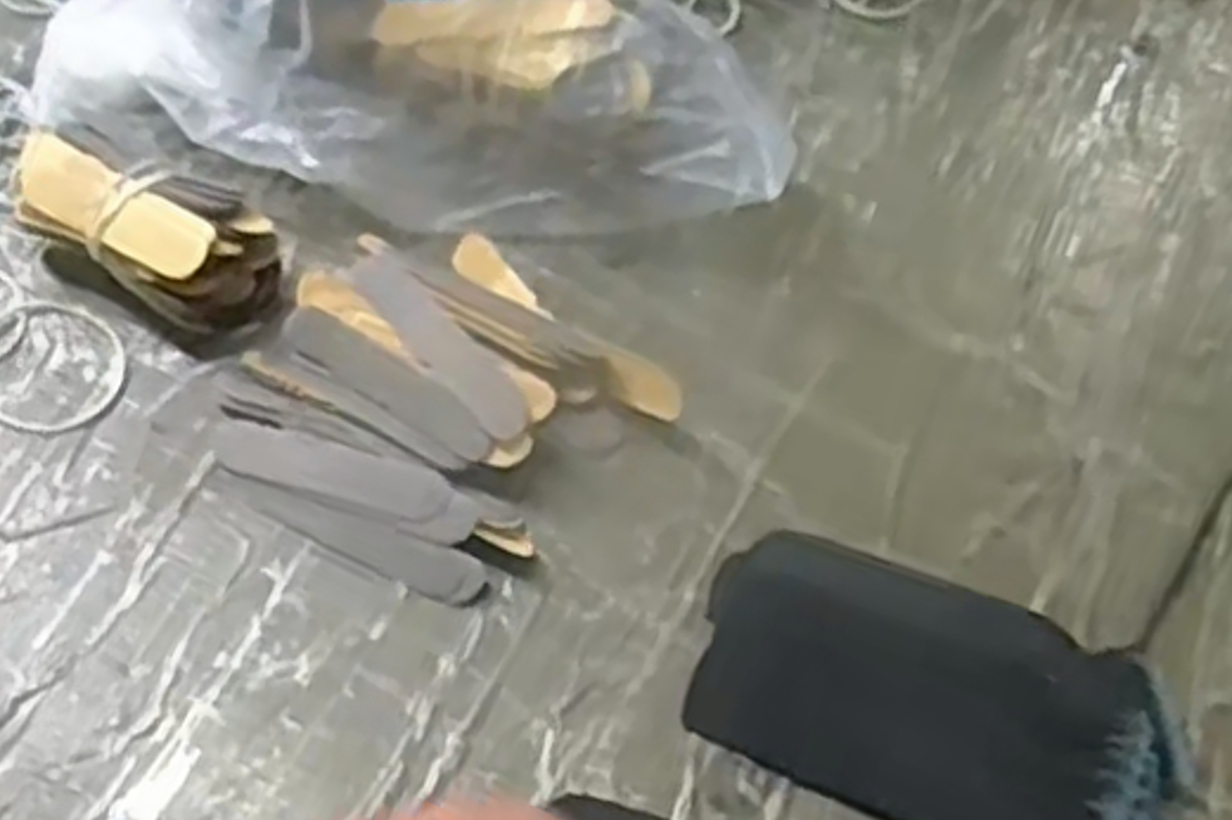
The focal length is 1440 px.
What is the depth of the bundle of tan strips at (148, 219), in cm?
48.4
